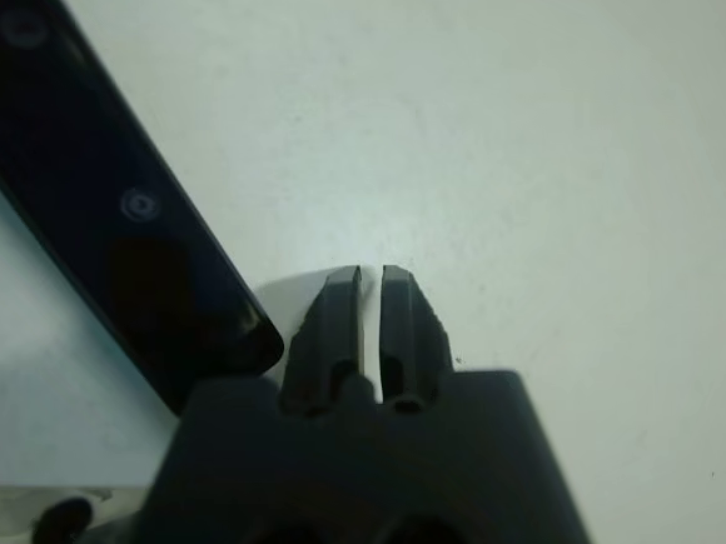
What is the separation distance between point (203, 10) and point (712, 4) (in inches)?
14.20

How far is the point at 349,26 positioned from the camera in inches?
4.85

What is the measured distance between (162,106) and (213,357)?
0.214ft

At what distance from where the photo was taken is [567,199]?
174 millimetres

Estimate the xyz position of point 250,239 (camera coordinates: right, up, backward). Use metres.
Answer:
(-0.032, 0.009, -0.106)

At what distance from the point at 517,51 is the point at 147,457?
0.196m

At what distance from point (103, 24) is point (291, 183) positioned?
0.057m

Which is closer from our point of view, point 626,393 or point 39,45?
point 39,45

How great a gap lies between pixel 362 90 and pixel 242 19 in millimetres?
39

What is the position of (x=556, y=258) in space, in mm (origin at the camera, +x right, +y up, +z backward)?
(89, 6, -170)

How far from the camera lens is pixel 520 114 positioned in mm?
160

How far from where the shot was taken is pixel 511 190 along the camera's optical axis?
157 mm

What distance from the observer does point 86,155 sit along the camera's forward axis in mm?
83

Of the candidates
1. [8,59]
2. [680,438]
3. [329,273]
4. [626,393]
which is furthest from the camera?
[680,438]

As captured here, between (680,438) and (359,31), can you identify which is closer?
(359,31)

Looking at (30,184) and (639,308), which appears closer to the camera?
(30,184)

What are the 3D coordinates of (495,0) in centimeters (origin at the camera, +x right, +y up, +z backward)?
(5.4, 11.0, -15.4)

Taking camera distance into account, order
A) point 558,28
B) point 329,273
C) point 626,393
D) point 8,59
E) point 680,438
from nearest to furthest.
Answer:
point 8,59, point 329,273, point 558,28, point 626,393, point 680,438

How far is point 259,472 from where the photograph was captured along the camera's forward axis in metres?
0.048

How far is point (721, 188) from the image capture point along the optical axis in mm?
258

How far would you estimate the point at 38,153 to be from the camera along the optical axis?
79mm

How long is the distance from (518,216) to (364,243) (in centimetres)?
7.6

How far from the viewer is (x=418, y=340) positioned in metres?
0.079
